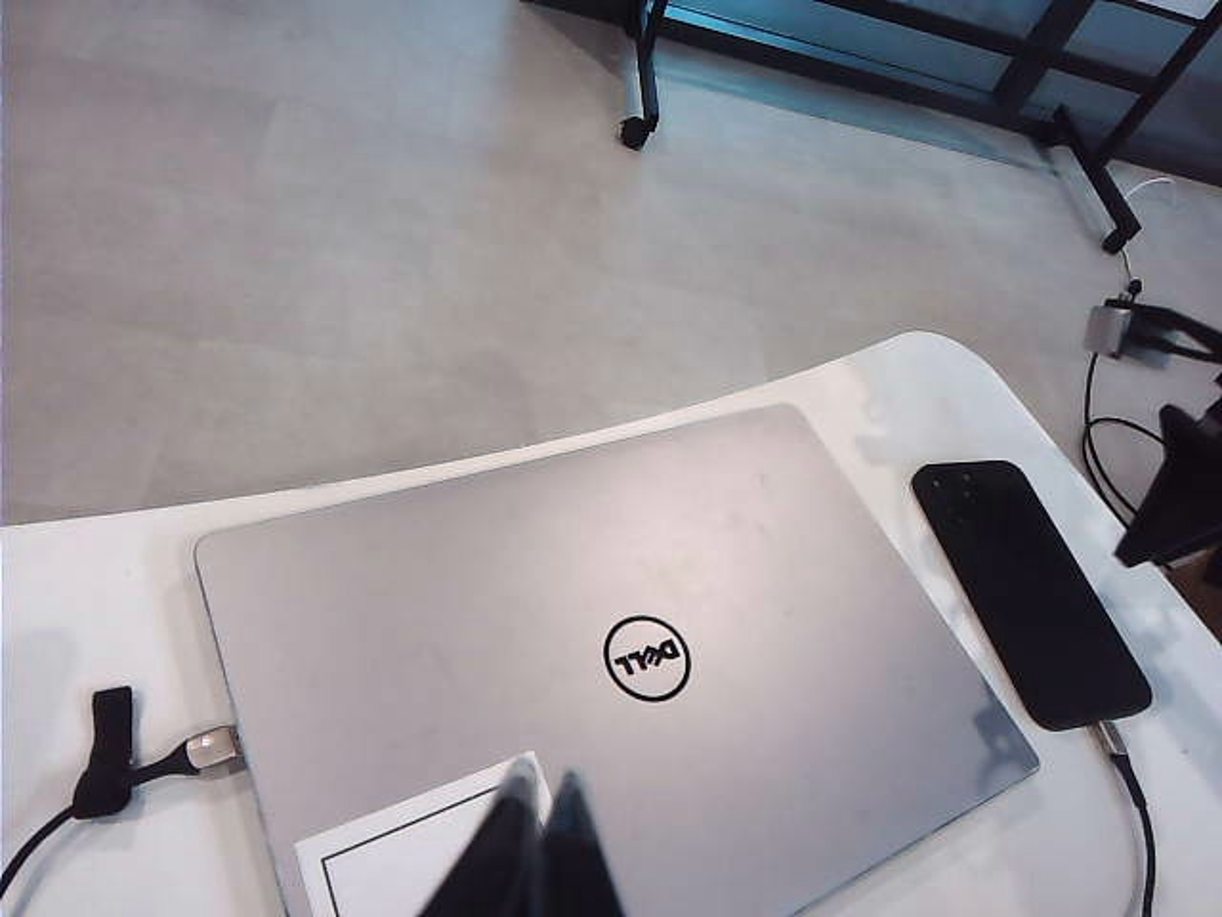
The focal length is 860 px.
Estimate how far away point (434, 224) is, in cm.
154.8
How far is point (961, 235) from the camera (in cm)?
203.4
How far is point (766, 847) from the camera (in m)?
0.349
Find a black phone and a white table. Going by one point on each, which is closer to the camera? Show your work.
Black phone: pixel (1030, 593), depth ≈ 48.4 cm
White table: pixel (115, 574), depth ≈ 35.9 cm
Depths: 35.9 < 48.4
Answer: white table
